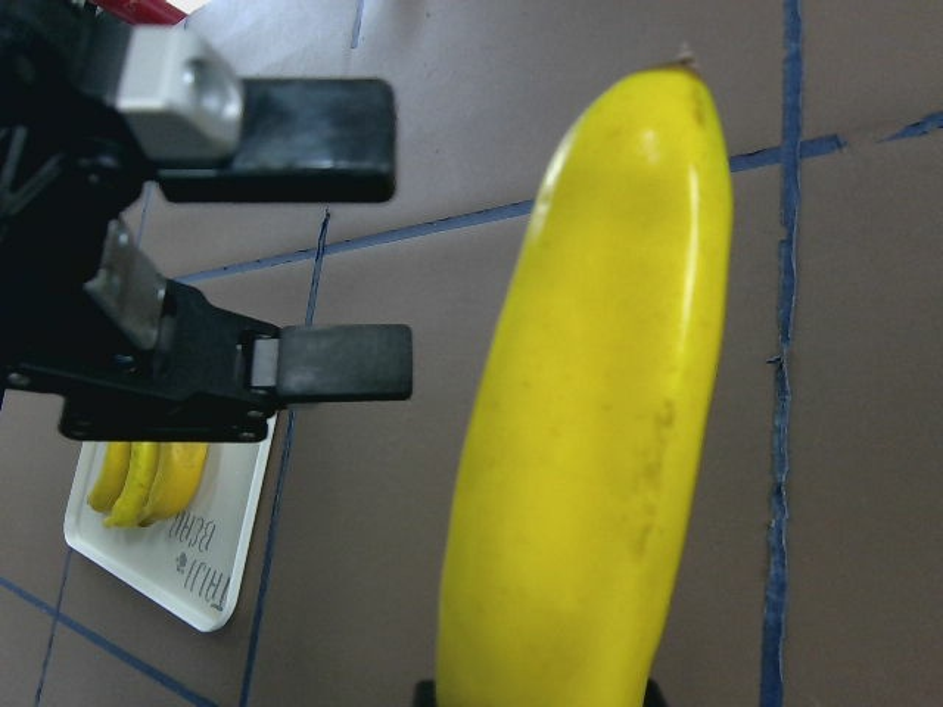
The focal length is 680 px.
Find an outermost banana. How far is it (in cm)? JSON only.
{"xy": [581, 457], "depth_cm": 11.9}
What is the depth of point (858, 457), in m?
0.31
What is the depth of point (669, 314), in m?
0.12
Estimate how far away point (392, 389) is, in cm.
22.8
